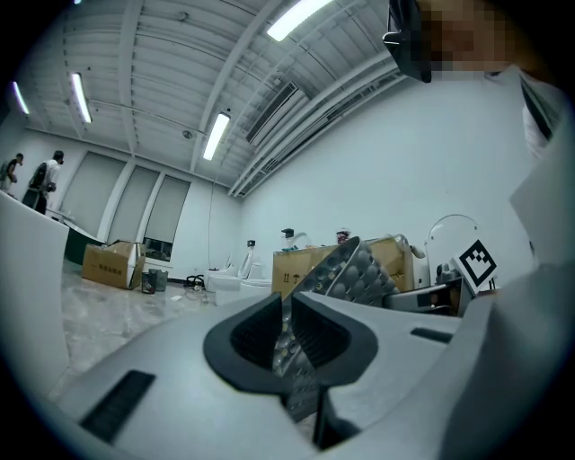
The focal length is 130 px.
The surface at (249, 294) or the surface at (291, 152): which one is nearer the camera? The surface at (249, 294).
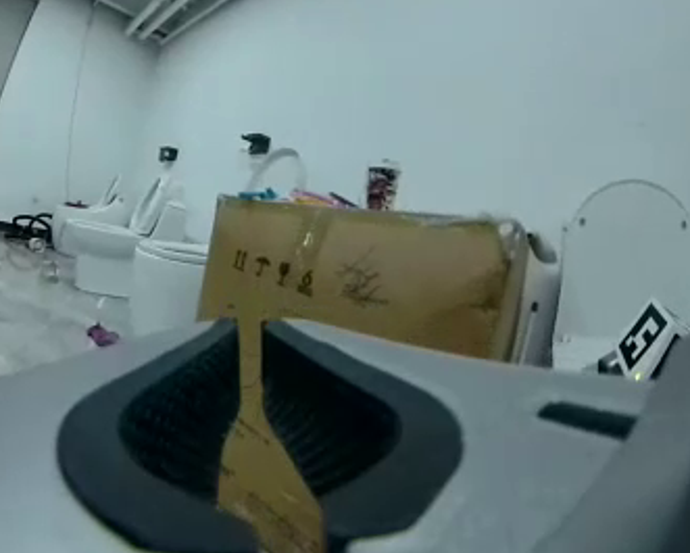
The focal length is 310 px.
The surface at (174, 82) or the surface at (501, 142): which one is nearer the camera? The surface at (501, 142).
